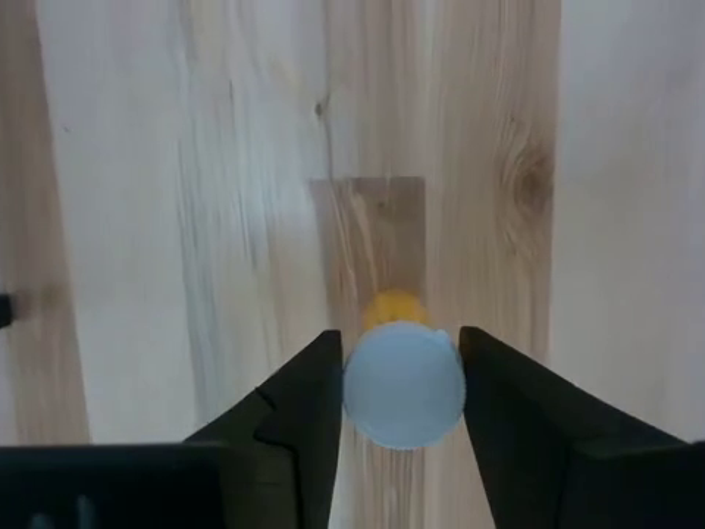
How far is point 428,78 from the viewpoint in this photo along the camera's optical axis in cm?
16.0

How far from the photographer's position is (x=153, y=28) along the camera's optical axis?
0.533 ft

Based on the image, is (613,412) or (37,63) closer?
(613,412)

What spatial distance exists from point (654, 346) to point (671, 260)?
3.1cm

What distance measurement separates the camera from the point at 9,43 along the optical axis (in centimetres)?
16.6

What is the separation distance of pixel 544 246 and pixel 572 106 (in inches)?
1.87

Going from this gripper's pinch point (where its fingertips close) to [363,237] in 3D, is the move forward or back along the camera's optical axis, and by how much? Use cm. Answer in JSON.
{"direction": "forward", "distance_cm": 6.0}

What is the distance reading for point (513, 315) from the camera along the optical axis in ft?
0.56

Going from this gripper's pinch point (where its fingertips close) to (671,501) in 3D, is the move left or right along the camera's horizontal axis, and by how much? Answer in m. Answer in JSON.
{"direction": "right", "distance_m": 0.019}

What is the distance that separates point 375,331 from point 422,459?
0.10 m

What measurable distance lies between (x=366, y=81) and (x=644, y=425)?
0.13 meters

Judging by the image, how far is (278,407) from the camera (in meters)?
0.07

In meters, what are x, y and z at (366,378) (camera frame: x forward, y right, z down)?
(0.096, 0.003, 0.023)

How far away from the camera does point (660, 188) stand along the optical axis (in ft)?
0.53

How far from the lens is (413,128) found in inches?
6.41

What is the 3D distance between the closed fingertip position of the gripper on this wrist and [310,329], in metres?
0.07

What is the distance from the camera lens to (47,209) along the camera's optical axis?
174mm

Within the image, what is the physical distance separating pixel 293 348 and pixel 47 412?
10.3 centimetres

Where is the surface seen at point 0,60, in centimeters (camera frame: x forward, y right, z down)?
(16.7, -12.4, -7.2)

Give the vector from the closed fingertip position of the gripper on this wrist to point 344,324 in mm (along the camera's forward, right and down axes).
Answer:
(65, -14, 2)

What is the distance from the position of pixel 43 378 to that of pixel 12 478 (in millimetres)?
178

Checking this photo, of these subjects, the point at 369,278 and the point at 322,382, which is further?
the point at 369,278

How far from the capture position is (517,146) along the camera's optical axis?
162 millimetres

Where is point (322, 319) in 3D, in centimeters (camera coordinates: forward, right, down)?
(17.5, -1.1, 2.0)

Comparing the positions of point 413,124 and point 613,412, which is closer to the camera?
point 613,412
